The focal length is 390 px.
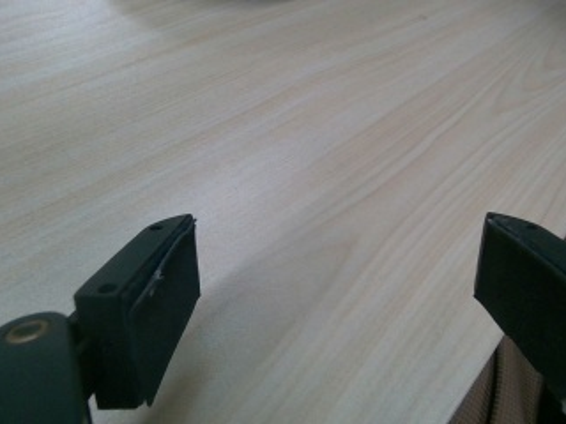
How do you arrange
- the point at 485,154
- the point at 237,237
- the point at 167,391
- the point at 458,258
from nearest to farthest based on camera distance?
the point at 167,391 < the point at 237,237 < the point at 458,258 < the point at 485,154

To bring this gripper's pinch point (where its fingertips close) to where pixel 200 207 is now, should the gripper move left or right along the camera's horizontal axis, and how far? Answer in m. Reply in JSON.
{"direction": "left", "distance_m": 0.046}

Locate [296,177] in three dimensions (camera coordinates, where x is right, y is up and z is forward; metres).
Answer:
(0.006, 0.015, 0.166)

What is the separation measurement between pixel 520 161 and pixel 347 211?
0.389 feet

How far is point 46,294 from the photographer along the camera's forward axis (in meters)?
0.12

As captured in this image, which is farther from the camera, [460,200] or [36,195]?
[460,200]

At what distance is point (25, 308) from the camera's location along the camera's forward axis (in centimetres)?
11.9

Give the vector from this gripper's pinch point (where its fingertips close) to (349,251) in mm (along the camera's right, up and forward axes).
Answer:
(12, -9, 43)

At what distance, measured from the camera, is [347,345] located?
0.454 ft

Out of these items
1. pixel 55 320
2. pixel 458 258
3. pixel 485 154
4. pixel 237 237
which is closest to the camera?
pixel 55 320

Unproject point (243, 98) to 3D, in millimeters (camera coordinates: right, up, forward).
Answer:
(-18, 53, 179)

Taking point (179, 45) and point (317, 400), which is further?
point (179, 45)

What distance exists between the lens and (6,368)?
55 mm

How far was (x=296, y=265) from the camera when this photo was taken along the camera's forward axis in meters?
0.15

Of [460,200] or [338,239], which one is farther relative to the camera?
[460,200]

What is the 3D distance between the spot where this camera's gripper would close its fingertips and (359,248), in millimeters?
49

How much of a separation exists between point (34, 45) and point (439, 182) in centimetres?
19.0

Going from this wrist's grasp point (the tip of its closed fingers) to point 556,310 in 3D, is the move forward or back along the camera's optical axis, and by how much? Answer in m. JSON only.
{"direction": "back", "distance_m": 0.043}

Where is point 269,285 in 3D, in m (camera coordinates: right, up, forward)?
(-0.005, -0.027, 0.141)

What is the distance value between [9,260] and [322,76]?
156 millimetres

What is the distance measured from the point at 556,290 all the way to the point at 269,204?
0.346ft

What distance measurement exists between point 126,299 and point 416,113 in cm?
18.4

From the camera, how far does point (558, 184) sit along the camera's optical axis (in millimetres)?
209

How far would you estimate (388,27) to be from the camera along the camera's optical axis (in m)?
0.23

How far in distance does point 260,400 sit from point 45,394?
0.09m

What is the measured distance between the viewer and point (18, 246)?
0.415 ft

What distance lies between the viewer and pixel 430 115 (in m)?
0.21
